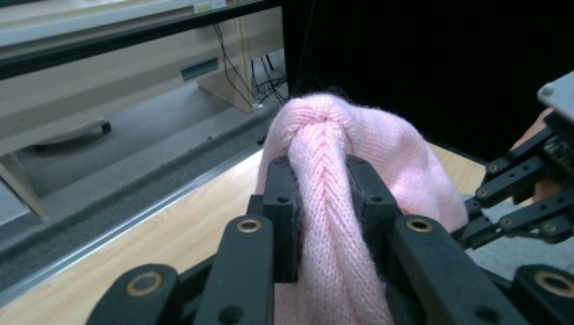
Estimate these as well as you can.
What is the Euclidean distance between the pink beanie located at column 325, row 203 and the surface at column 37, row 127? 54.8 inches
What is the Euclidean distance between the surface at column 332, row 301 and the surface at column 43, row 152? 77.9 inches
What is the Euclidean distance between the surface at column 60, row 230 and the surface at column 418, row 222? 58.6 inches
